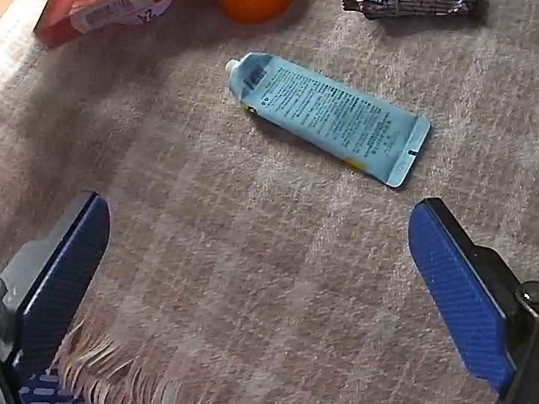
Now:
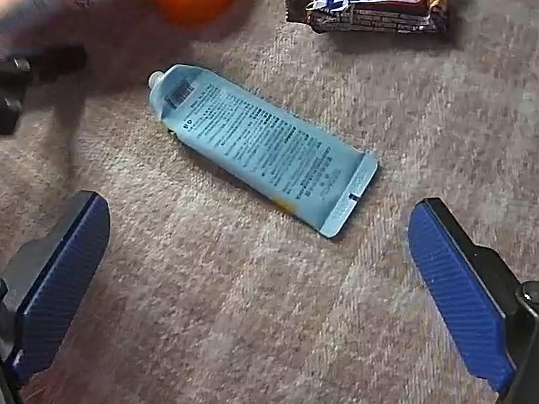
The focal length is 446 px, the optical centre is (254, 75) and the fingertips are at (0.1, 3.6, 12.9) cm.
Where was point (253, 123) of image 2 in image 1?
[322, 96]
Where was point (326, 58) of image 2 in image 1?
[377, 41]
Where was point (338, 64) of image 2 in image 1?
[388, 45]
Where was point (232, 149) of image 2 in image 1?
[306, 119]
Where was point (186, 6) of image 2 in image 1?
[252, 4]
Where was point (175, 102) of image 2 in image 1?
[252, 84]
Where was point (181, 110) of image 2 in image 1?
[258, 90]
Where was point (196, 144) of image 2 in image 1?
[274, 118]
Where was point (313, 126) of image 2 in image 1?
[373, 97]
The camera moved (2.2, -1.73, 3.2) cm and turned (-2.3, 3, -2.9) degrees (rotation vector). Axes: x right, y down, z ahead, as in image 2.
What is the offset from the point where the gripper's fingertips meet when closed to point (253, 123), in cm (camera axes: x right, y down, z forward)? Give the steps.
In image 1: (322, 96)
Lens distortion: small
Without the rotation = (322, 96) rotated by (2.3, -3, 2.9) degrees = (298, 81)
Parallax in x = 298 - 253 = 45 px
Pixels from centre = 298 - 254 = 44 px
Depth = (focal length · move right - pixels from centre · move ahead) / parallax = (446 · 2.2 - 44 · 3.2) / 45 = (981.2 - 140.8) / 45 = 840.4 / 45 = 18.7 cm
Right of the camera = (x - centre x) · depth / focal length = (253 - 254) · 18.7 / 446 = 0.0 cm
Down from the camera = (y - centre y) · depth / focal length = (123 - 75) · 18.7 / 446 = 2.0 cm
Offset = (right, down, depth) - fingertips = (0.0, 2.0, 18.7) - (0.1, 3.6, 12.9) = (-0.1, -1.6, 5.8) cm
Is that point where the fingertips would close? no
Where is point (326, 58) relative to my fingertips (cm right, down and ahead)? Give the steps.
In image 1: (377, 41)
Lens distortion: too large to triangulate
Estimated depth ≈ 20.8 cm
Right of the camera = (x - centre x) · depth / focal length = (326 - 254) · 20.8 / 446 = 3.4 cm
Down from the camera = (y - centre y) · depth / focal length = (58 - 75) · 20.8 / 446 = -0.8 cm
Offset = (right, down, depth) - fingertips = (3.4, -0.8, 20.8) - (0.1, 3.6, 12.9) = (3.3, -4.4, 7.9) cm
Is that point where the fingertips would close? no
